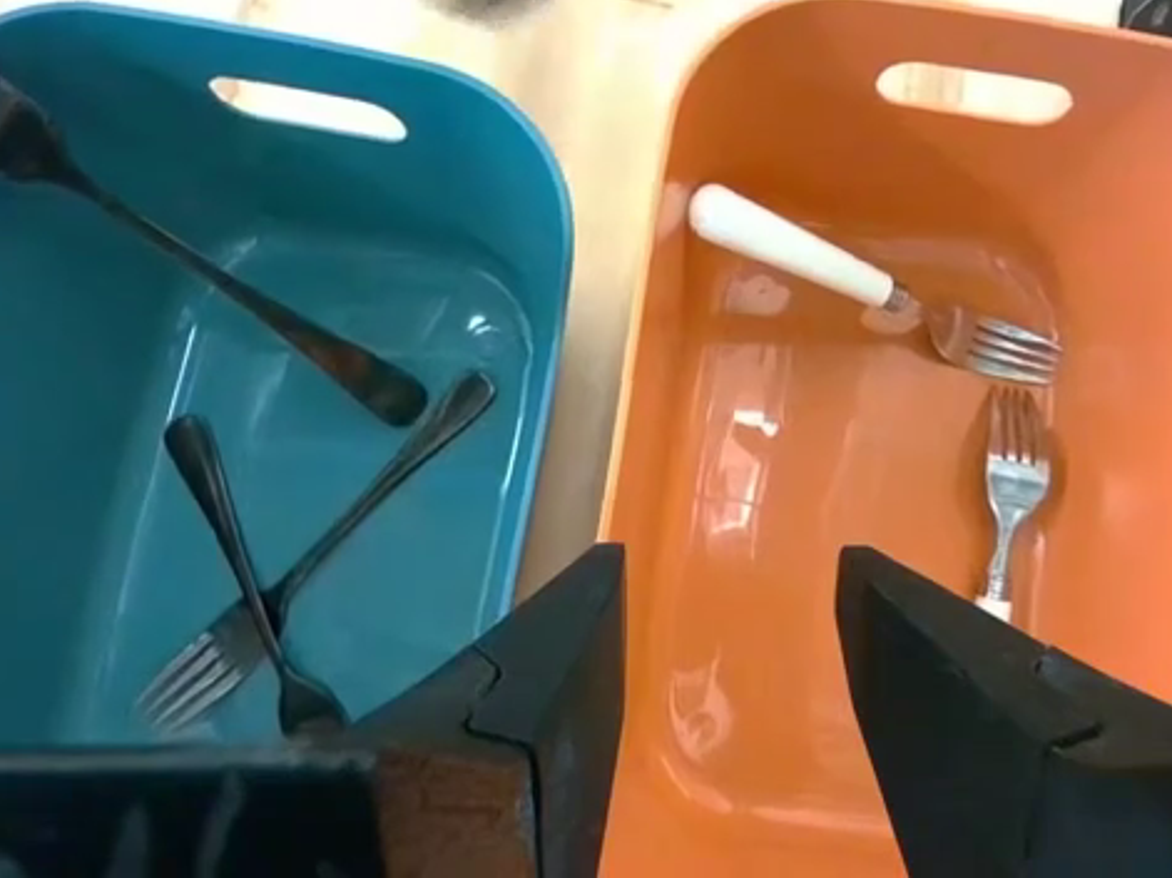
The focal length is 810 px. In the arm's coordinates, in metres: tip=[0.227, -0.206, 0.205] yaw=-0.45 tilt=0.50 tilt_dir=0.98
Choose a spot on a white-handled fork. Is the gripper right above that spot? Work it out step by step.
White-handled fork: at (817, 257)
Spot straight below the gripper: (649, 566)
Offset right in the image: about 0.056 m
Offset up in the image: about 0.106 m
Image right, in the arm's axes = (cos(yaw), sin(yaw)) = (cos(-0.45), sin(-0.45)) = (0.900, -0.435)
Image up, in the arm's axes = (-sin(yaw), cos(yaw)) = (0.435, 0.900)
Move = offset right * image right + offset up * image up = 0.056 * (0.900, -0.435) + 0.106 * (0.435, 0.900) = (0.097, 0.071) m
Goal = tip + move = (0.227, -0.206) + (0.097, 0.071) = (0.324, -0.135) m
Distance to move = sqrt(0.097^2 + 0.071^2) = 0.120 m
Lined up (within 0.02 m)? 0.120 >= 0.02, so no
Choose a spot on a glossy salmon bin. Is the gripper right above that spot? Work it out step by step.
Glossy salmon bin: at (1153, 279)
Spot straight below the gripper: (649, 566)
Offset right in the image: about 0.173 m
Offset up in the image: about 0.098 m
Image right, in the arm's axes = (cos(yaw), sin(yaw)) = (cos(-0.45), sin(-0.45)) = (0.900, -0.435)
Image up, in the arm's axes = (-sin(yaw), cos(yaw)) = (0.435, 0.900)
Move = offset right * image right + offset up * image up = 0.173 * (0.900, -0.435) + 0.098 * (0.435, 0.900) = (0.198, 0.013) m
Goal = tip + move = (0.227, -0.206) + (0.198, 0.013) = (0.425, -0.193) m
Distance to move = sqrt(0.198^2 + 0.013^2) = 0.198 m
Lined up (within 0.02 m)? 0.198 >= 0.02, so no
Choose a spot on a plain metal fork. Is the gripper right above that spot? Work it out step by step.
Plain metal fork: at (1004, 491)
Spot straight below the gripper: (649, 566)
Offset right in the image: about 0.139 m
Offset up in the image: about 0.029 m
Image right, in the arm's axes = (cos(yaw), sin(yaw)) = (cos(-0.45), sin(-0.45)) = (0.900, -0.435)
Image up, in the arm's axes = (-sin(yaw), cos(yaw)) = (0.435, 0.900)
Move = offset right * image right + offset up * image up = 0.139 * (0.900, -0.435) + 0.029 * (0.435, 0.900) = (0.138, -0.034) m
Goal = tip + move = (0.227, -0.206) + (0.138, -0.034) = (0.365, -0.240) m
Distance to move = sqrt(0.138^2 + (-0.034)^2) = 0.142 m
Lined up (within 0.02 m)? 0.142 >= 0.02, so no
